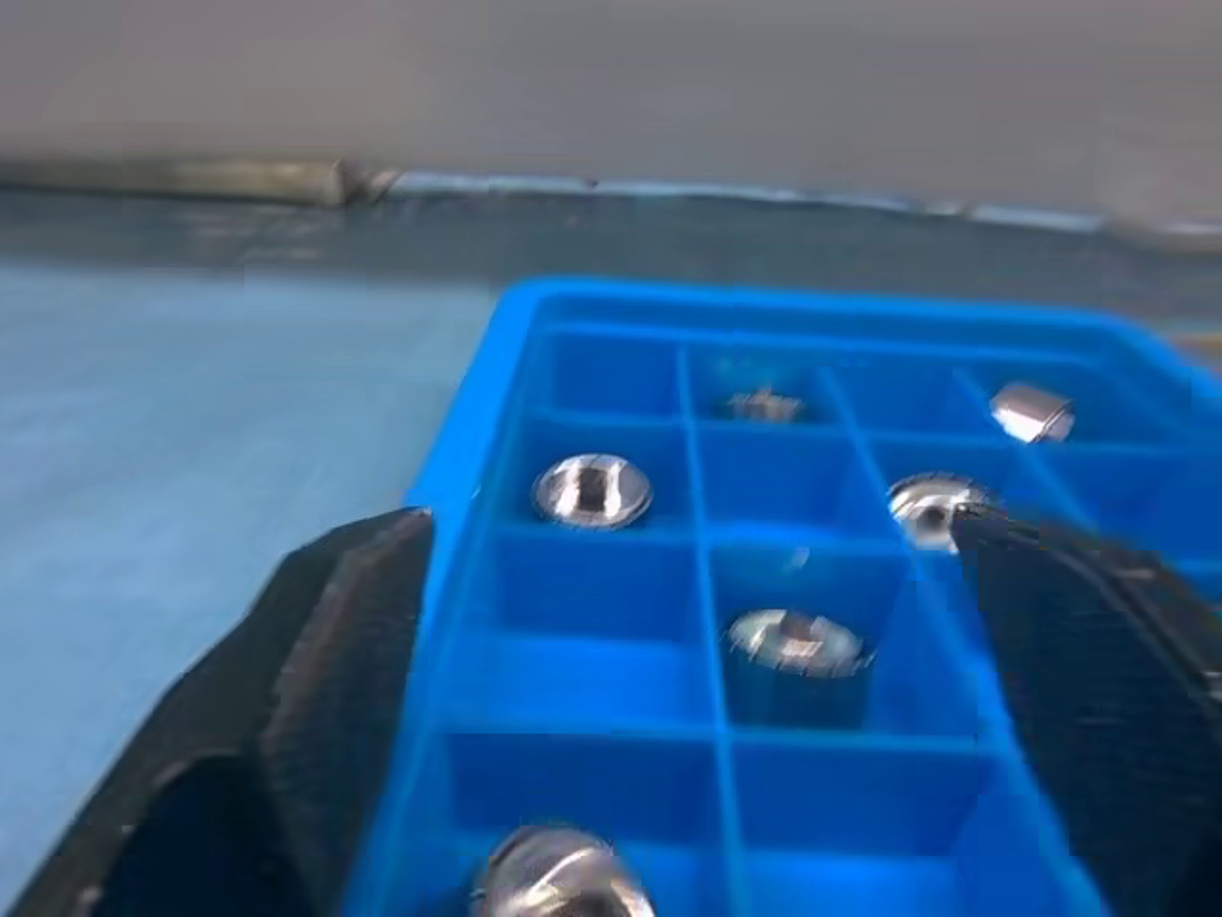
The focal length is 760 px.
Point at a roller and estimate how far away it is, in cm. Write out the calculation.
Pixel: (556, 874)
Opposite edges: (480, 871), (629, 871)
Apparent span = 629 − 480 = 149 px
Physical span ≈ 2.4 cm
Depth = focal length × physical span / apparent span = 760 × 2.4 / 149 = 12.2 cm
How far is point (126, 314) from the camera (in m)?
0.379
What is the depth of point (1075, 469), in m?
0.243
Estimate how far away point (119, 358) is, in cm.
33.6
